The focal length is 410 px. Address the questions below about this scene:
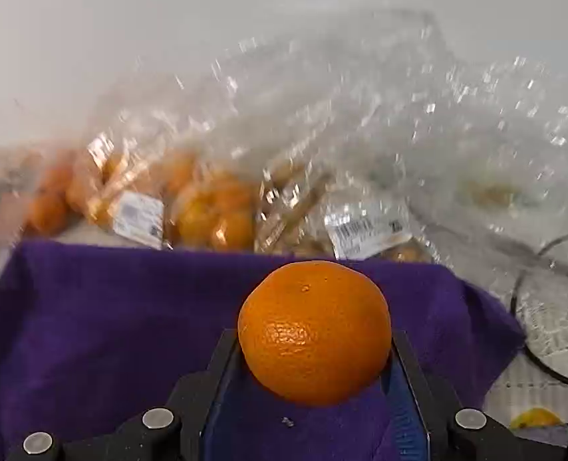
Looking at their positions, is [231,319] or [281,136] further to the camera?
[281,136]

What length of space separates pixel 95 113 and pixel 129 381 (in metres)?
0.230

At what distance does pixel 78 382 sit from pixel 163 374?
2.42 inches

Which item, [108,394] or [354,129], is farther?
[354,129]

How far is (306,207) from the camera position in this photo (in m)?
0.271

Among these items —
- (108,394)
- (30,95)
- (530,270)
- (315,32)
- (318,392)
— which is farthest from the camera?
(30,95)

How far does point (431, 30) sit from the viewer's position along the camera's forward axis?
0.269 metres

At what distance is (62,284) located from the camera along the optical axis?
28.0 cm

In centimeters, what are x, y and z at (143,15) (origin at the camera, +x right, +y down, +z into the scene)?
(-12.8, -19.1, 31.5)

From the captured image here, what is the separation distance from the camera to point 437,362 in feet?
0.619

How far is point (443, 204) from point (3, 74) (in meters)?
0.493

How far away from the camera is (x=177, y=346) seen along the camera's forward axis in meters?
0.242

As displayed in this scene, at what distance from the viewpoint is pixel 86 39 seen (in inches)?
13.37

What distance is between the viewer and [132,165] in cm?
33.2

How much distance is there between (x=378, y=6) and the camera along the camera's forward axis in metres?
0.273

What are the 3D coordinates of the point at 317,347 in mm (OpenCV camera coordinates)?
(8, 28, 95)

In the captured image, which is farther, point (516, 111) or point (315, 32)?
point (315, 32)

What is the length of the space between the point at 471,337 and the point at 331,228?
0.111m

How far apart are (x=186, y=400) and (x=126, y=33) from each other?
0.353 metres

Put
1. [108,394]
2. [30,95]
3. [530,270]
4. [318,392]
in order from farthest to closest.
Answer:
[30,95]
[530,270]
[108,394]
[318,392]

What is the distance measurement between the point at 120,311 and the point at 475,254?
24.5 centimetres

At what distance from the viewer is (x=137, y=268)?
267 mm

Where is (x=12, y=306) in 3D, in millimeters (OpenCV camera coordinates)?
(-212, 57, 263)
